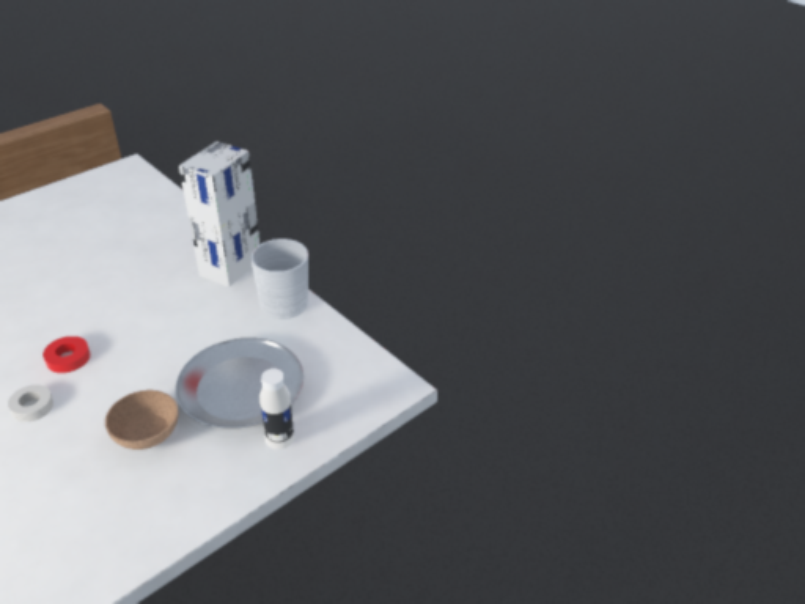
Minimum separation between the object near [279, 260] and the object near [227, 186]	6.7 cm
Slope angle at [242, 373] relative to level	0 degrees
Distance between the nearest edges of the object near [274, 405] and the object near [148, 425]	12.8 cm
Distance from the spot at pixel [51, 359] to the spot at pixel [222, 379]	27.9 cm
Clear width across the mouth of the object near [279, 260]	9.1 cm
